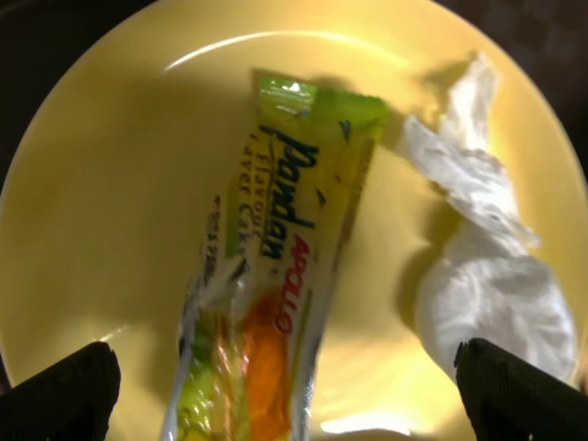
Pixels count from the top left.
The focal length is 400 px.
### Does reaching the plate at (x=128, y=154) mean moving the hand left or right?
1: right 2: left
2: left

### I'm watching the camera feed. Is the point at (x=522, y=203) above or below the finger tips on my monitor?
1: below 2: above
2: above

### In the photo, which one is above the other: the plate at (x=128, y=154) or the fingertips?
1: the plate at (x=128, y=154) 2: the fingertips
1: the plate at (x=128, y=154)

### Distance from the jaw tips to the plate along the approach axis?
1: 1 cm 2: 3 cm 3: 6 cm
3: 6 cm

